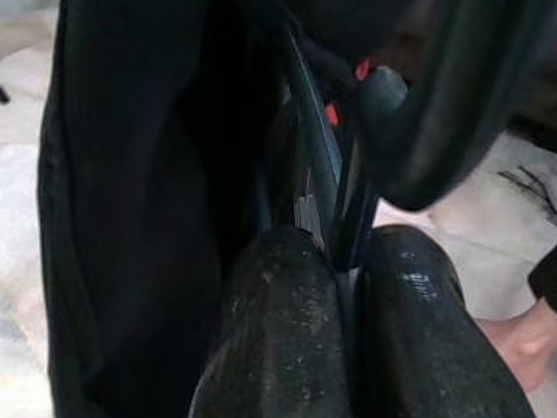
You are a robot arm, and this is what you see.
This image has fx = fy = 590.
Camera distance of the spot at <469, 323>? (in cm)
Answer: Around 6.5 cm
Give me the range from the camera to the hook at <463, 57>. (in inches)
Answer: Around 2.5 in
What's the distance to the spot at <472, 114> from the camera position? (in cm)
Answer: Around 6.7 cm
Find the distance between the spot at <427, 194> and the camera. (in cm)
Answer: Around 6.5 cm
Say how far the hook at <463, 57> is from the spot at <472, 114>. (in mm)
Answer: Around 7 mm
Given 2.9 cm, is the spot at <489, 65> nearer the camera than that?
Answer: No
